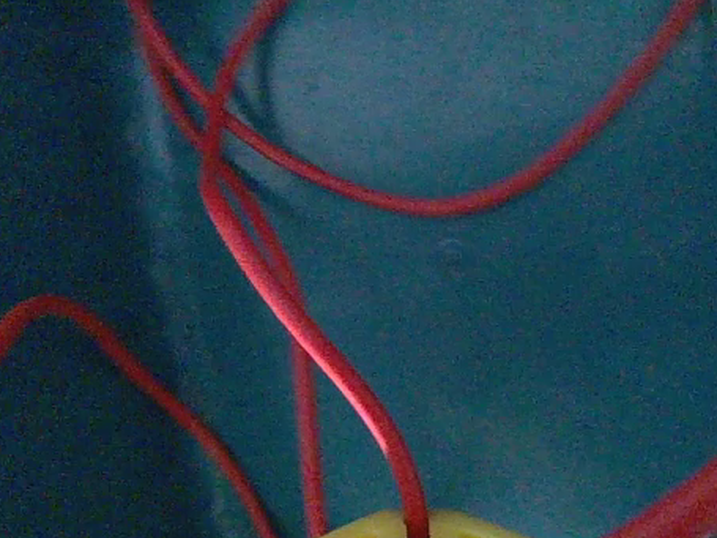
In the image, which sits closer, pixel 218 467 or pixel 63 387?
pixel 63 387

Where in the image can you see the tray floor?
[579, 287]

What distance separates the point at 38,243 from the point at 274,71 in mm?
62

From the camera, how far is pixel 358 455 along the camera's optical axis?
14.4 cm

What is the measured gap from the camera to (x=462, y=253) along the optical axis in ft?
0.448

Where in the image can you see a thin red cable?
[311,327]

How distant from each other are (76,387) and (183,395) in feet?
0.097

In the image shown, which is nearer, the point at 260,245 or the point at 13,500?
the point at 13,500

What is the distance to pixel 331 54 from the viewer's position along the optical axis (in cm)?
14.1

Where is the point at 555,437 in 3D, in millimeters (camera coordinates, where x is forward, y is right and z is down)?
(133, 44, 37)

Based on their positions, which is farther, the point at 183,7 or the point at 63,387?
the point at 183,7

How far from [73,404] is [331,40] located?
0.092 meters

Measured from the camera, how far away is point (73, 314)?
0.120m

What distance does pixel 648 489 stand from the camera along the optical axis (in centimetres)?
12.7

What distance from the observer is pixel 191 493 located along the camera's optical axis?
0.460 ft

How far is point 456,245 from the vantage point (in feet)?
0.449

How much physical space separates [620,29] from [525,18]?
0.019 meters

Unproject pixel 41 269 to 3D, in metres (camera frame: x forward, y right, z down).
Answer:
(0.118, -0.058, 0.000)

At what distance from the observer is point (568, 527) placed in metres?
0.133
